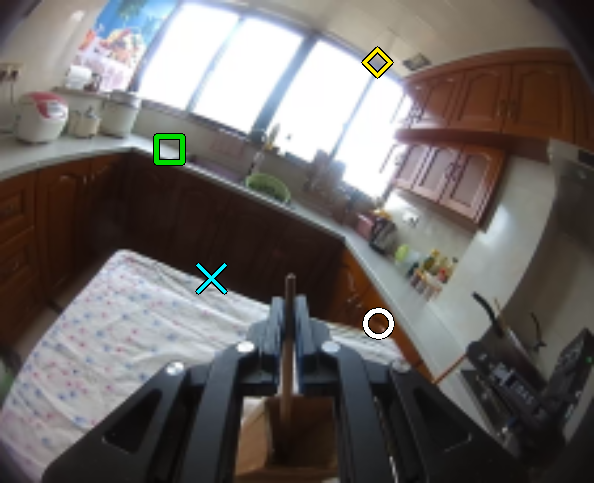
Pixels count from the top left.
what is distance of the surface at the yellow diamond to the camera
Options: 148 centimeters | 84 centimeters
148 centimeters
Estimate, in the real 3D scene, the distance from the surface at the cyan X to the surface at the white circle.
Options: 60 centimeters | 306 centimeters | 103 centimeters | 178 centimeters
103 centimeters
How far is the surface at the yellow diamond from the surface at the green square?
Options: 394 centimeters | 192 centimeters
192 centimeters
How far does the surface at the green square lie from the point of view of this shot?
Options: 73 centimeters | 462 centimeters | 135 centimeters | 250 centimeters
135 centimeters
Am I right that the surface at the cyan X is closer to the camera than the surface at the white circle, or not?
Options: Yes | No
No
